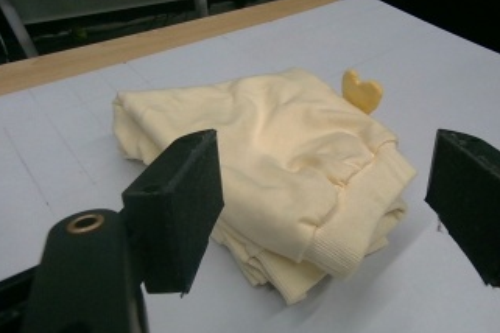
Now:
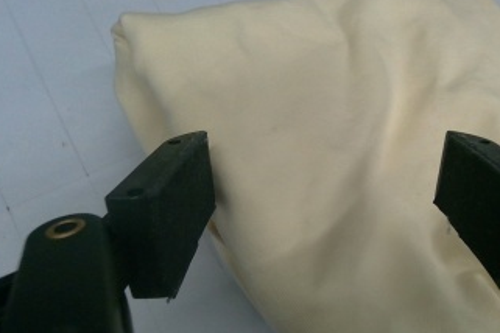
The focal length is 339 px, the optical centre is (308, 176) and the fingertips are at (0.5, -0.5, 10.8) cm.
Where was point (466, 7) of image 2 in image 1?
[294, 76]
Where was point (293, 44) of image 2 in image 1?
[203, 98]
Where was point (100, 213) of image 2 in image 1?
[117, 209]
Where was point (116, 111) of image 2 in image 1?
[112, 152]
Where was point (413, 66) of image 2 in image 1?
[267, 100]
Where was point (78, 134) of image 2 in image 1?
[89, 167]
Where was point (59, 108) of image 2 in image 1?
[77, 156]
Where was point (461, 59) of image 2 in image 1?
[290, 94]
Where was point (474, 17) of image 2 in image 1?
[297, 79]
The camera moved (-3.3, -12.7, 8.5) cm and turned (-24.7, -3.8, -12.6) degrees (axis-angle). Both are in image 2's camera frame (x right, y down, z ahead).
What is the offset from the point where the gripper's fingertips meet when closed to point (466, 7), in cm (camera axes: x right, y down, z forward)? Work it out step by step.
Match in image 1: (294, 76)
Lens distortion: small
With the camera's turn undone = (294, 76) rotated by (24.7, 3.8, 12.6) degrees = (363, -117)
Parallax in y = -117 - 7 = -124 px
Pixels from centre = -117 - 176 = -293 px
Depth = (focal length * move down - pixels from centre * move ahead) / parallax = (339 * (-12.7) - (-293) * 8.5) / (-124) = (-4305.3 - (-2490.5)) / (-124) = -1814.8 / (-124) = 14.6 cm
Right of the camera = (x - centre x) * depth / focal length = (466 - 308) * 14.6 / 339 = 6.8 cm
Down from the camera = (y - centre y) * depth / focal length = (7 - 176) * 14.6 / 339 = -7.3 cm
From the fingertips = (right, down, depth) - fingertips = (6.8, -7.3, 14.6) - (0.5, -0.5, 10.8) = (6.3, -6.8, 3.8) cm
Between the fingers? no
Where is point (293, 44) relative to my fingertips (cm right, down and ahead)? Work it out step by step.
Match in image 1: (203, 98)
Lens distortion: small
With the camera's turn undone = (203, 98) rotated by (24.7, 3.8, 12.6) degrees = (247, -107)
Parallax in y = -107 - 44 = -151 px
Pixels from centre = -107 - 176 = -283 px
Depth = (focal length * move down - pixels from centre * move ahead) / parallax = (339 * (-12.7) - (-283) * 8.5) / (-151) = (-4305.3 - (-2405.5)) / (-151) = -1899.8 / (-151) = 12.6 cm
Right of the camera = (x - centre x) * depth / focal length = (293 - 308) * 12.6 / 339 = -0.6 cm
Down from the camera = (y - centre y) * depth / focal length = (44 - 176) * 12.6 / 339 = -4.9 cm
From the fingertips = (right, down, depth) - fingertips = (-0.6, -4.9, 12.6) - (0.5, -0.5, 10.8) = (-1.1, -4.4, 1.8) cm
Between the fingers? no
